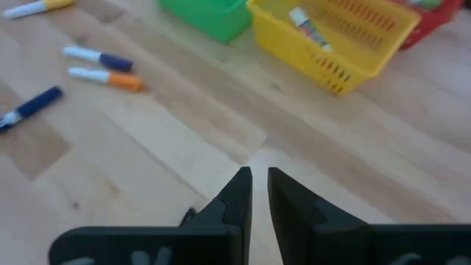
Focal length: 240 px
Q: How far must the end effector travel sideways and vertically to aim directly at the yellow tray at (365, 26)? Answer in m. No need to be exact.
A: 0.15m to the right, then 0.08m up
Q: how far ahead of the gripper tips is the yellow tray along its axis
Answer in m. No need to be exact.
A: 0.22m
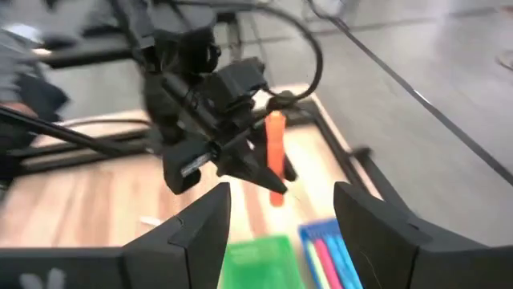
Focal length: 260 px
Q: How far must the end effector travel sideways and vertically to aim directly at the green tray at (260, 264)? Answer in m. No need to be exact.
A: 0.00m to the left, then 0.29m down
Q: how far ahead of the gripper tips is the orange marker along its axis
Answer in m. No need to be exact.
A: 0.18m
